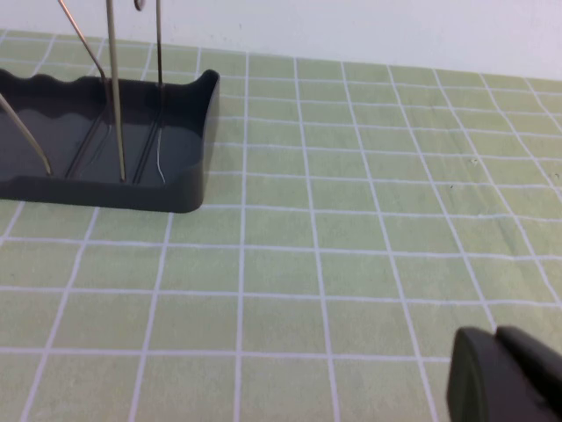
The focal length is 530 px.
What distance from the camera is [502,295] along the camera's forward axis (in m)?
0.346

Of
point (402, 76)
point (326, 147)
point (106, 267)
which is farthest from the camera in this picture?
point (402, 76)

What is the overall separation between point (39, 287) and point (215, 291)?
0.100m

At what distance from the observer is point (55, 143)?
41.3 centimetres

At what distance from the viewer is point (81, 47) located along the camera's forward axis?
54.3 cm

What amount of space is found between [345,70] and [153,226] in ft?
0.988

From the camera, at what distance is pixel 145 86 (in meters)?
0.453

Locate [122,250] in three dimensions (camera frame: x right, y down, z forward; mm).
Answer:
(-99, 17, 337)

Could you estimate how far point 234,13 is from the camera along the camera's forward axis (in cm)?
53.6

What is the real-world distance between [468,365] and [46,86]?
447mm

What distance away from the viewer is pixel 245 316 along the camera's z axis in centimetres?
31.0

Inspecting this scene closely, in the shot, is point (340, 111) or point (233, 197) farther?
point (340, 111)

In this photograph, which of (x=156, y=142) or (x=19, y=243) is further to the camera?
(x=156, y=142)

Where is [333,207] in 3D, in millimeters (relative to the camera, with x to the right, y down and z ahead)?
(40, -11, 393)

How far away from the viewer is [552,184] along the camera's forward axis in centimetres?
44.9

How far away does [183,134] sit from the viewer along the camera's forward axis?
1.449 ft

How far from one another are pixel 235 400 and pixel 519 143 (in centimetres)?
36.5

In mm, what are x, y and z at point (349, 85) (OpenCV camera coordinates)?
(70, -137, 536)

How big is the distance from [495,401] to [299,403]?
201mm

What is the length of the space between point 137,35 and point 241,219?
0.288 m

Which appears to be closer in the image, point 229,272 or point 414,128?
point 229,272

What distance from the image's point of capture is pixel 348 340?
0.305 metres

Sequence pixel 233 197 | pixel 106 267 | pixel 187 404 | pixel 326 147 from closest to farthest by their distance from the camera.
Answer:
pixel 187 404 → pixel 106 267 → pixel 233 197 → pixel 326 147
